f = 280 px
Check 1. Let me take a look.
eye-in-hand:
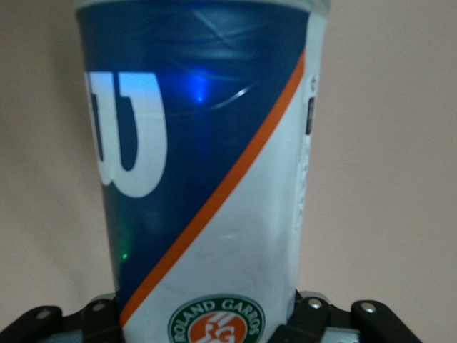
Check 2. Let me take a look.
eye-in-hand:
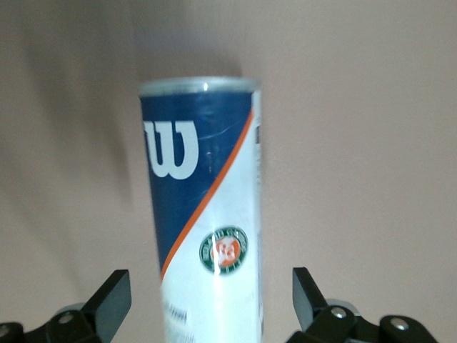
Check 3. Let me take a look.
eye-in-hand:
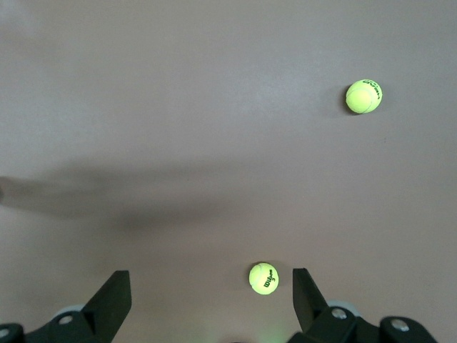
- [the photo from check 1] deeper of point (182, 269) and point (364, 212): point (364, 212)
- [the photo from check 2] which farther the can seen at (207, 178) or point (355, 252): point (355, 252)
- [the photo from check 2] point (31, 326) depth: 23cm
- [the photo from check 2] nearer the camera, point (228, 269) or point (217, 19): point (228, 269)
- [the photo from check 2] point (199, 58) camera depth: 20cm
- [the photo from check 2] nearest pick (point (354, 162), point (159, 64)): point (159, 64)
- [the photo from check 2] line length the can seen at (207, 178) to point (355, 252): 19cm
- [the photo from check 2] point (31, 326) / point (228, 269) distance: 20cm
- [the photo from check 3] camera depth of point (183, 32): 58cm
